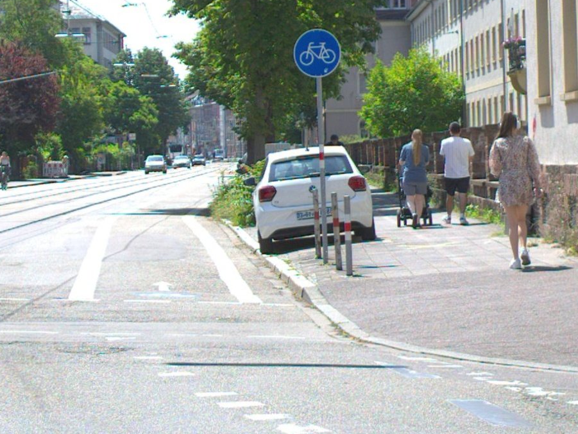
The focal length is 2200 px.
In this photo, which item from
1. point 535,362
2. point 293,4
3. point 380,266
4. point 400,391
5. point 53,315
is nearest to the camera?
point 400,391

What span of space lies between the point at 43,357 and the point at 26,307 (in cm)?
470

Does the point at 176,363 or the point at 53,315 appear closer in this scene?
the point at 176,363

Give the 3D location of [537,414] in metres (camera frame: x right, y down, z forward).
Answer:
(1.42, 1.12, 12.54)

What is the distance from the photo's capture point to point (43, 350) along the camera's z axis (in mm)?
16609

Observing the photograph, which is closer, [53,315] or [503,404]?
[503,404]

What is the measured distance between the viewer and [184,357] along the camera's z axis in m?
16.2

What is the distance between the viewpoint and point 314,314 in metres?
21.0

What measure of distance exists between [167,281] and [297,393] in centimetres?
1211

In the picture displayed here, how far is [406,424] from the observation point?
38.7ft

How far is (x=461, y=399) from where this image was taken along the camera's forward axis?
523 inches

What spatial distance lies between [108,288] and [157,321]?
437cm

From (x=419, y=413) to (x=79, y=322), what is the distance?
7.23 meters

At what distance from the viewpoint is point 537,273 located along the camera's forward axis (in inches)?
915

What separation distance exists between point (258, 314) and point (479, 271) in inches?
152

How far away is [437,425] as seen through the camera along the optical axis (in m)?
11.8

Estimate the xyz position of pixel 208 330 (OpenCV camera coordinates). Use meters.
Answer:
(-0.68, 0.96, 18.73)

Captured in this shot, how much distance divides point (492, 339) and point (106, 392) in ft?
15.7

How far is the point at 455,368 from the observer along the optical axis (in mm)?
15555

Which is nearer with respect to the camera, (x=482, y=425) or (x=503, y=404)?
(x=482, y=425)

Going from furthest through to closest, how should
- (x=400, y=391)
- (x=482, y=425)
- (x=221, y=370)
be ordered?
(x=221, y=370), (x=400, y=391), (x=482, y=425)

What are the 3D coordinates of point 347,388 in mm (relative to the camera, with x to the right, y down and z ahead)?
(368, 1066, 13848)

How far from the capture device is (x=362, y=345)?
57.7 ft
